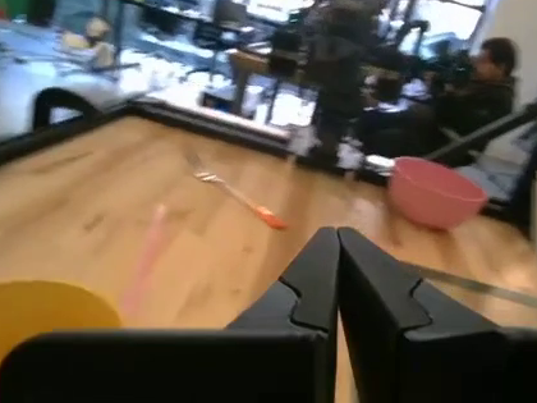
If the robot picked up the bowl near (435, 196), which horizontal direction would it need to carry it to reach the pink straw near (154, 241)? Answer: left
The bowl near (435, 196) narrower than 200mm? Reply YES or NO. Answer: YES
